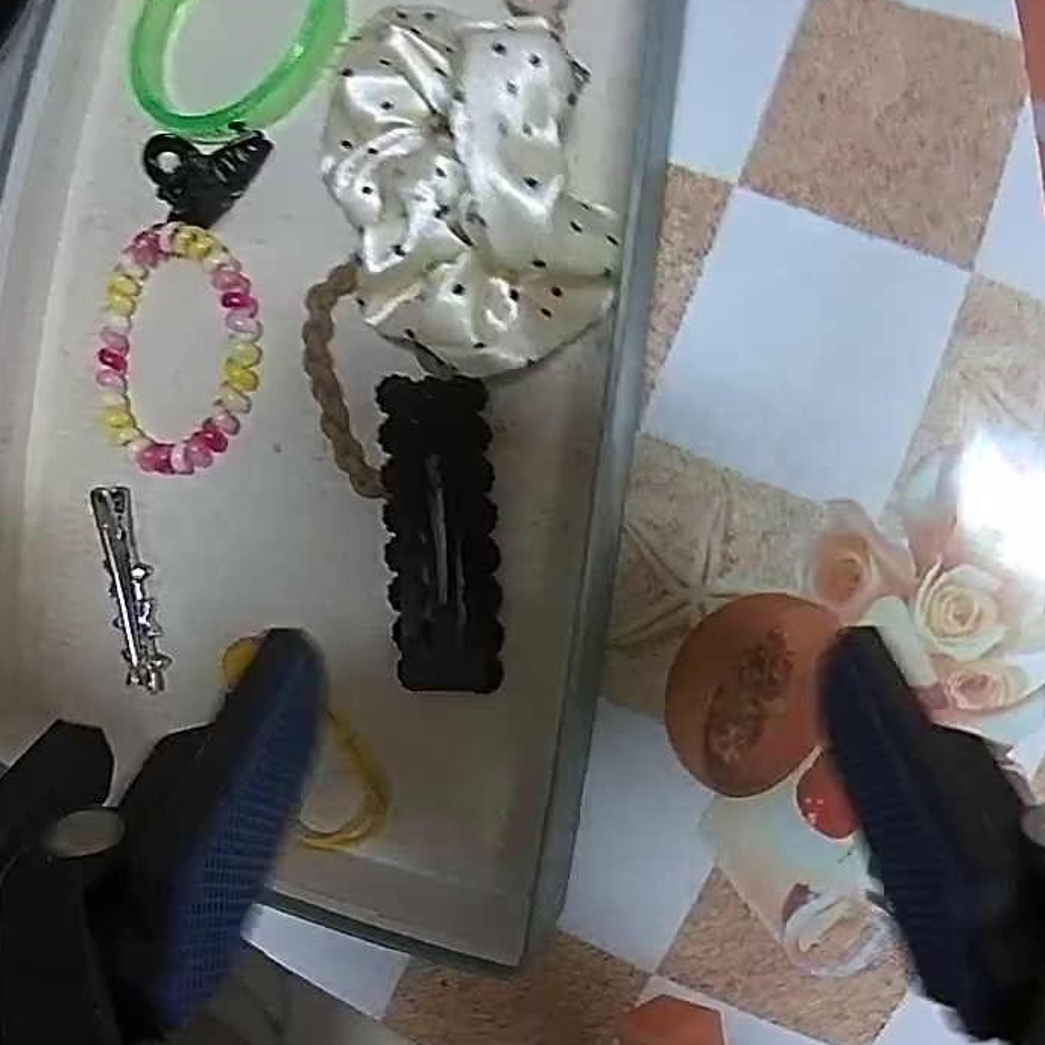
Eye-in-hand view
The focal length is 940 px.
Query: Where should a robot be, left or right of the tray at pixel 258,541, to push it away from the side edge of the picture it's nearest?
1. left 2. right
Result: 1.
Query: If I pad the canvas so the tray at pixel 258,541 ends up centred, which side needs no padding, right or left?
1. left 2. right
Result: 2.
